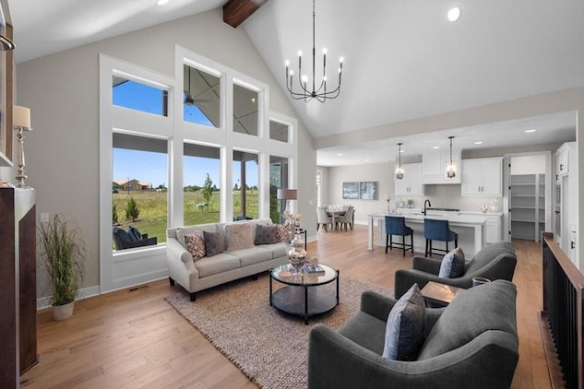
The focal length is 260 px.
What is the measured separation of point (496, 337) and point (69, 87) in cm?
470

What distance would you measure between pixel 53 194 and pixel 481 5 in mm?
5954

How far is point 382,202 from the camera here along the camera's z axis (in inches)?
402

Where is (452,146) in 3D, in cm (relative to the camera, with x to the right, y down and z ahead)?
(424, -128, 682)

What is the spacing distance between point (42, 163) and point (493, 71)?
6.37 meters

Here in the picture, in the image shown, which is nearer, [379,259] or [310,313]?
[310,313]

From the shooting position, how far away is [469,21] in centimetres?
356

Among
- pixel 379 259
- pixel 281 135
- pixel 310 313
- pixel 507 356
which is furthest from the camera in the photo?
pixel 281 135

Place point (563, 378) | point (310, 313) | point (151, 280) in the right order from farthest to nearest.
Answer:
point (151, 280)
point (310, 313)
point (563, 378)

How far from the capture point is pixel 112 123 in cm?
363

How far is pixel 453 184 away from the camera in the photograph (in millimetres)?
7906

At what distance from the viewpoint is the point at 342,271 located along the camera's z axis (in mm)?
4486

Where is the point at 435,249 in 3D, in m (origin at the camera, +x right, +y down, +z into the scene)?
(3.14, 1.20, 5.64)

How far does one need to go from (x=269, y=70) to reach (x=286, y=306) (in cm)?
506

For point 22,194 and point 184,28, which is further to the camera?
point 184,28

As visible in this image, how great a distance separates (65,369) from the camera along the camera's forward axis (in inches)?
81.6

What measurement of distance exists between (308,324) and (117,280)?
2.83 meters

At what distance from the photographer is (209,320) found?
2.78 metres

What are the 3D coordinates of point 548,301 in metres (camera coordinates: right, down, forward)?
(2.66, 1.11, 2.67)

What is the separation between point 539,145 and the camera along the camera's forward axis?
660 cm

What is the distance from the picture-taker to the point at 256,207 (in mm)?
5803

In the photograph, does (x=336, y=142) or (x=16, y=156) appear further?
(x=336, y=142)

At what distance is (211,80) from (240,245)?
3265 mm
